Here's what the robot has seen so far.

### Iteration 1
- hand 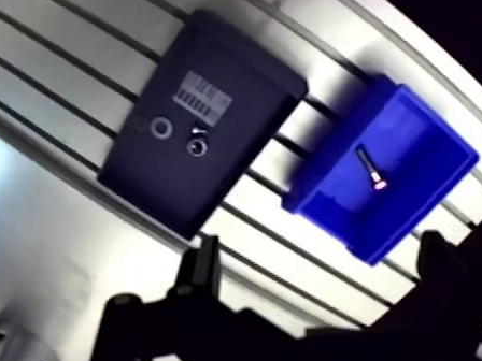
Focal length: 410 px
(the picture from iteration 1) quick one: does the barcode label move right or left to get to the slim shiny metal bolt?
right

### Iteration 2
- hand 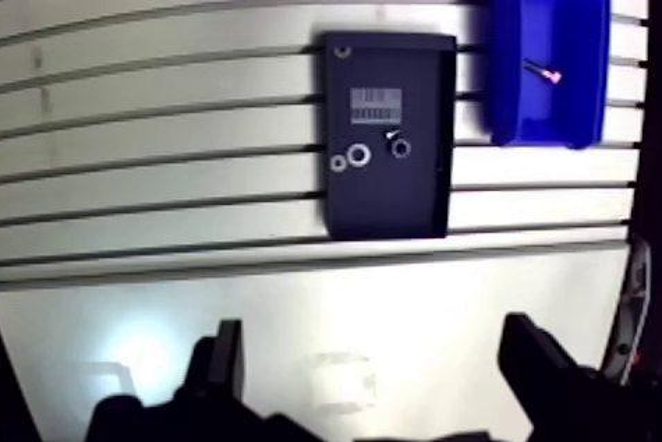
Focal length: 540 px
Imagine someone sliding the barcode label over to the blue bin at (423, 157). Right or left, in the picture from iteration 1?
right
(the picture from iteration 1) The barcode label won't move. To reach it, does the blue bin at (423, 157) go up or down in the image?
up
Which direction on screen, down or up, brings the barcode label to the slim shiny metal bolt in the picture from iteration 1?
down
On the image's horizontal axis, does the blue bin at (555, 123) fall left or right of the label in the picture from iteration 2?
right
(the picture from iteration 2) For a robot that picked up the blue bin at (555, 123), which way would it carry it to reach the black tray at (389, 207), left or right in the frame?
left
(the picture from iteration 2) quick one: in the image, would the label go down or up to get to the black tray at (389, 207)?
down
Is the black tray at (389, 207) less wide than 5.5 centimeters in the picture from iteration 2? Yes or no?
no
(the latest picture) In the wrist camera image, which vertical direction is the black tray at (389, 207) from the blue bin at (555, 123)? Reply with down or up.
down
